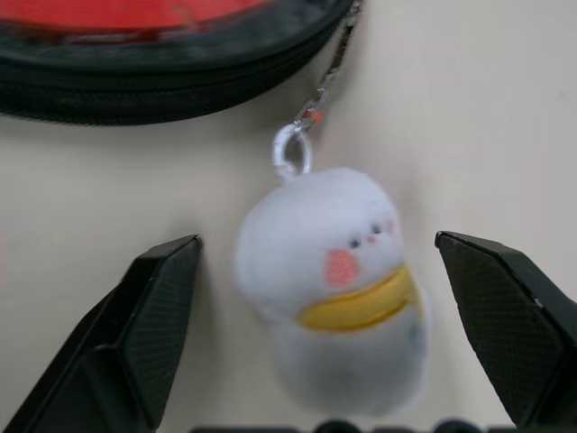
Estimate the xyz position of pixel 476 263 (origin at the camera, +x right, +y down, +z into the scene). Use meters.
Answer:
(0.045, 0.011, 0.083)

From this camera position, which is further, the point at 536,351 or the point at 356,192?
the point at 356,192

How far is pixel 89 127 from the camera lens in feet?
0.300

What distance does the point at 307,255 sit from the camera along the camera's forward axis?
3.28 inches

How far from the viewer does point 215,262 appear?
0.330 ft

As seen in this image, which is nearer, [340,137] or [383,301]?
[383,301]

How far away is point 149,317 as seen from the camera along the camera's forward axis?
6.7 centimetres

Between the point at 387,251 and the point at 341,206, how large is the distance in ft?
0.056

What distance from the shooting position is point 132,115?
0.294ft

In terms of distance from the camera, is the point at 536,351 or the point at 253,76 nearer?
the point at 536,351

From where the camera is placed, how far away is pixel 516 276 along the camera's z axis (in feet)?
0.232

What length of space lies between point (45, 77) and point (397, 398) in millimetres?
113

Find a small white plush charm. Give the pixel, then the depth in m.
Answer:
[339,289], 0.084 m

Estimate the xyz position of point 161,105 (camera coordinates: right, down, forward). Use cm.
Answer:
(-3.1, -2.8, 9.0)

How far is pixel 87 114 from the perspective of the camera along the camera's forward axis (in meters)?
0.085

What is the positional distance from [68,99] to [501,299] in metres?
0.105

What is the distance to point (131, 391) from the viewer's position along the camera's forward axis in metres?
0.063

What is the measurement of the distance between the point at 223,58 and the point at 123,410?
0.079 m
